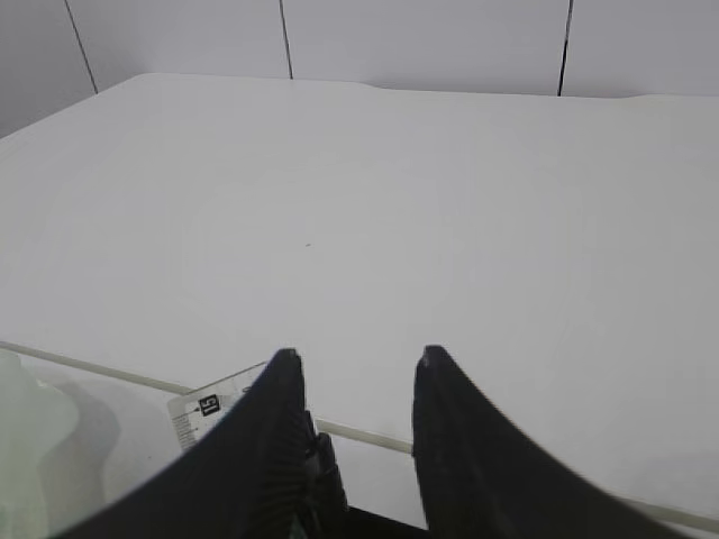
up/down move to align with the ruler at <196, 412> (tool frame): Down by 3.4 cm.
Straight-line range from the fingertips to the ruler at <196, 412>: 6.2 cm.
